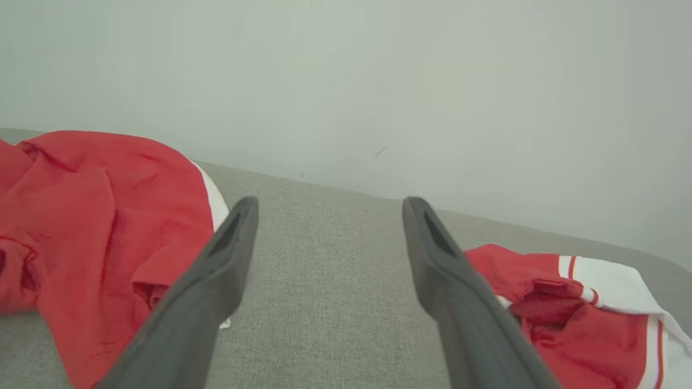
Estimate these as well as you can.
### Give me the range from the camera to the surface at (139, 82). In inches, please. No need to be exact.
around 20 in

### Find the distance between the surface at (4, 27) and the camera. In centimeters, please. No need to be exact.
around 44 cm

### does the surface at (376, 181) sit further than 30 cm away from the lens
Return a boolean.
true

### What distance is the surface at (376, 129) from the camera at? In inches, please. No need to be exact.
around 23 in

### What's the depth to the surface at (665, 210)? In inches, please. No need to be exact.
around 30 in

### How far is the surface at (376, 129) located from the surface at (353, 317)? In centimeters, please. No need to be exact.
around 39 cm

